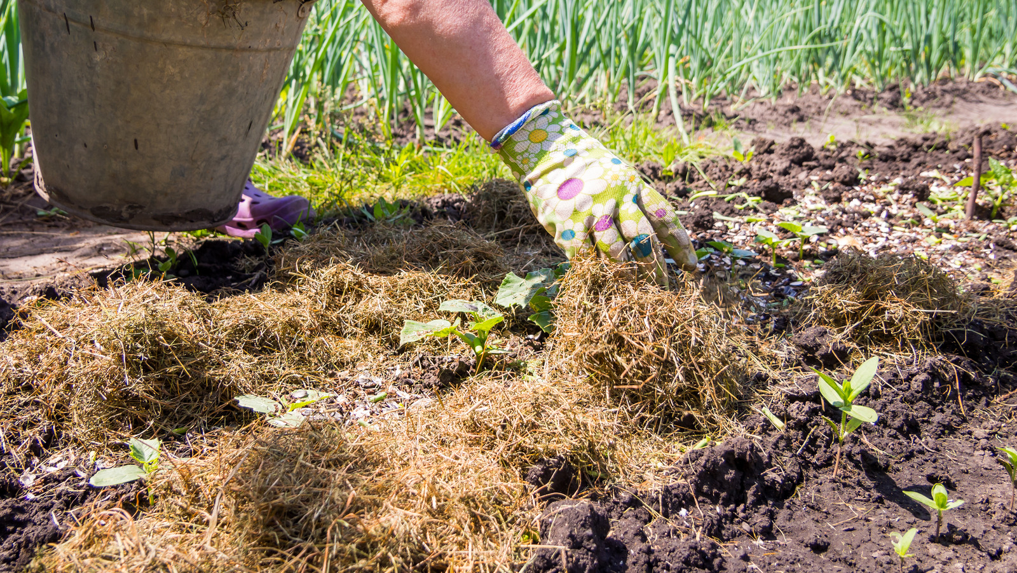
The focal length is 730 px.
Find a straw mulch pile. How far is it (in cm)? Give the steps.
Location: (654, 348)
Edges: (557, 299), (747, 393)
Size in the image = √((747 - 557)² + (393 - 299)²) = 212 px
Physical size ≈ 17.2 cm
Distance from the camera = focal length × physical size / size in the image = 730 × 17.2 / 212 = 59.2 cm
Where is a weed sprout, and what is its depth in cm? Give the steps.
Location: (847, 402)
Edges: (834, 476), (866, 360)
Size in the image = √((866 - 834)² + (476 - 360)²) = 120 px
Physical size ≈ 8.9 cm
Distance from the camera = focal length × physical size / size in the image = 730 × 8.9 / 120 = 54.1 cm
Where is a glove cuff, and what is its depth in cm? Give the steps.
Location: (521, 123)
Edges: (491, 145), (557, 100)
Size in the image = √((557 - 491)² + (145 - 100)²) = 80 px
Physical size ≈ 7.2 cm
Distance from the camera = focal length × physical size / size in the image = 730 × 7.2 / 80 = 65.7 cm
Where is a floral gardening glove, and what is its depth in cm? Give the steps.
Location: (591, 194)
Edges: (506, 127), (691, 269)
Size in the image = √((691 - 506)² + (269 - 127)²) = 233 px
Physical size ≈ 21.1 cm
Distance from the camera = focal length × physical size / size in the image = 730 × 21.1 / 233 = 66.1 cm
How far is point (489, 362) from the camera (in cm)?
64.4
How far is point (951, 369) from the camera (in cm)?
65.3
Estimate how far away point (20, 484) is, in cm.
51.6
